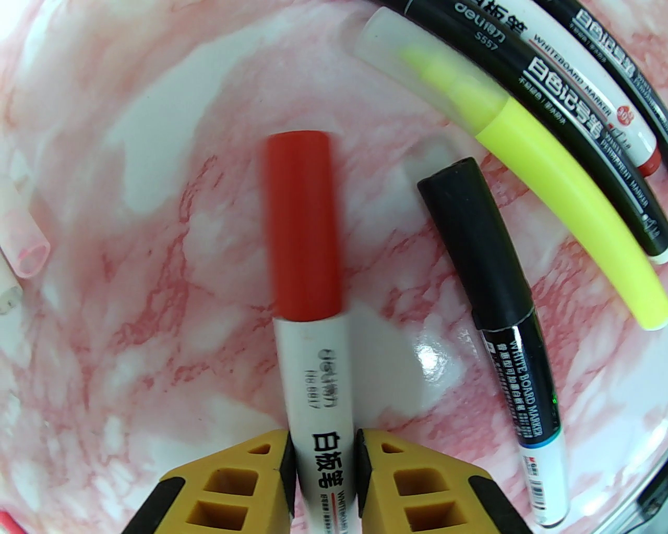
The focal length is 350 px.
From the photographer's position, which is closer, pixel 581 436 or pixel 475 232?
pixel 475 232

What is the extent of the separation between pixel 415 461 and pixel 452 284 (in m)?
0.044

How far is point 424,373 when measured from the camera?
8.8cm

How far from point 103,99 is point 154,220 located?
43mm

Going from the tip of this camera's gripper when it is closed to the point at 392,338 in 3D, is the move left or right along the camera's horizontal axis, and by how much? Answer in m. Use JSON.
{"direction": "right", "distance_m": 0.022}

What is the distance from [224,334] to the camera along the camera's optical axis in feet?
0.285

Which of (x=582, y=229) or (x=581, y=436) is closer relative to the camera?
(x=582, y=229)

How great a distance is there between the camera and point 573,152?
2.73 inches

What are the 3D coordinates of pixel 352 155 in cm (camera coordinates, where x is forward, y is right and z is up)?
(8.0, 0.7, 2.7)

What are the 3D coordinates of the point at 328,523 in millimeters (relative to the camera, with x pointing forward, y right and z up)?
(80, 1, -73)

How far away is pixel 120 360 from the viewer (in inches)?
3.49

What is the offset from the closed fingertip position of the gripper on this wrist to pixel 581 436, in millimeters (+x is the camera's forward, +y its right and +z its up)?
(1, 104, -19)

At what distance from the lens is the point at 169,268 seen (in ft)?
0.276

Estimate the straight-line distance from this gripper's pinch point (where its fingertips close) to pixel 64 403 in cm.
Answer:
8.9

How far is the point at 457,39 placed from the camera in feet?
0.211

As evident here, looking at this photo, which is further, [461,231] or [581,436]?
[581,436]

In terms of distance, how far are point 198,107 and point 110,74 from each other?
0.115ft

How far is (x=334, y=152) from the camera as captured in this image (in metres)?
0.080

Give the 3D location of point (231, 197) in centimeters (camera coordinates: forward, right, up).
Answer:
(8.1, -2.2, 1.7)

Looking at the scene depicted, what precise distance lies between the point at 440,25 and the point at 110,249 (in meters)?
0.102

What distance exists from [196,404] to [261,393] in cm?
2.0

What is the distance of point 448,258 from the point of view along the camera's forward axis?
0.273 feet

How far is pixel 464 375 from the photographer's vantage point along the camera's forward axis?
8.8 centimetres

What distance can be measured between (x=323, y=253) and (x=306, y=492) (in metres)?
0.064

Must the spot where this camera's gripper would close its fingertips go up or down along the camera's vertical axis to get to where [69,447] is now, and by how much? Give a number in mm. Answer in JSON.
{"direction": "down", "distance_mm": 26}
